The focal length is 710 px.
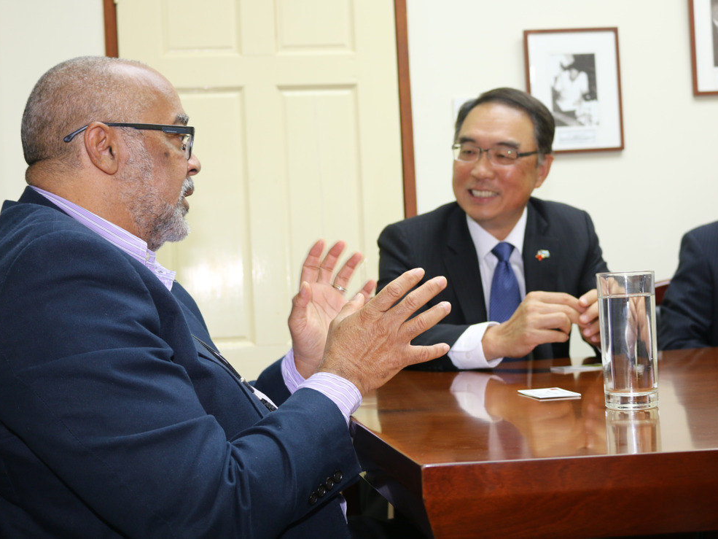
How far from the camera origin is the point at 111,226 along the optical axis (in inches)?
43.9

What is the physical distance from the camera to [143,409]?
81 cm

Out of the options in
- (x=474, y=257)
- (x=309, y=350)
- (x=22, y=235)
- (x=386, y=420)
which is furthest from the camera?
(x=474, y=257)

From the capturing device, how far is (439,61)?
3.35 meters

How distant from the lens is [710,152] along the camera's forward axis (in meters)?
3.48

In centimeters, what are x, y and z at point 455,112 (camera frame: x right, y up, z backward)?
(45, 73, -335)

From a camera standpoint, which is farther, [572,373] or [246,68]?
[246,68]

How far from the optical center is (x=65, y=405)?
0.79 m

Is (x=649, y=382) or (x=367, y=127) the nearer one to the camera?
(x=649, y=382)

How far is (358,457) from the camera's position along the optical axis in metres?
1.06

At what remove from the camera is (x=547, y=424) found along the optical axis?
95 centimetres

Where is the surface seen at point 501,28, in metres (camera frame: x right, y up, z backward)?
(0.67, 1.14, -3.38)

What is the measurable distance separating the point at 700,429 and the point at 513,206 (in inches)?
59.7

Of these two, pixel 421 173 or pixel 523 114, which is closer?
pixel 523 114

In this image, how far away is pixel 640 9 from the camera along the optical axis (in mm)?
3436

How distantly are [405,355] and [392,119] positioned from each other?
2.40 meters

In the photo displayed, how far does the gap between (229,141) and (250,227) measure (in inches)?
15.5

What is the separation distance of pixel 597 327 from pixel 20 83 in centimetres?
268

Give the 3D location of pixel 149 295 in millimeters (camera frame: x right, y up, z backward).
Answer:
(-271, -34, -919)

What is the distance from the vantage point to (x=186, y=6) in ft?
10.5

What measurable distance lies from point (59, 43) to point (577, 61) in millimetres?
2375

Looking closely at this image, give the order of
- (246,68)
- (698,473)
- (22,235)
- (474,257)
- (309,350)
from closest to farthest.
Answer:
(698,473) → (22,235) → (309,350) → (474,257) → (246,68)

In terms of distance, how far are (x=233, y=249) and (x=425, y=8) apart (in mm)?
1438
